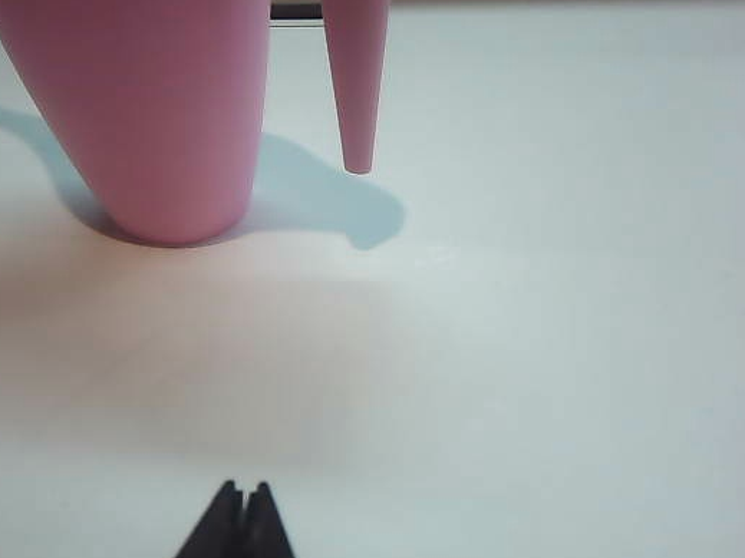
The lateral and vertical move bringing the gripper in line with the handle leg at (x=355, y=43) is 2.3 centimetres right and 1.9 centimetres up.
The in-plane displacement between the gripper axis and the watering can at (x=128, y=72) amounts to 6.1 centimetres left and 1.3 centimetres up.
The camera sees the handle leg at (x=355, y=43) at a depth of 25.6 centimetres.
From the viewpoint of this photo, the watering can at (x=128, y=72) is 24.2 centimetres away.
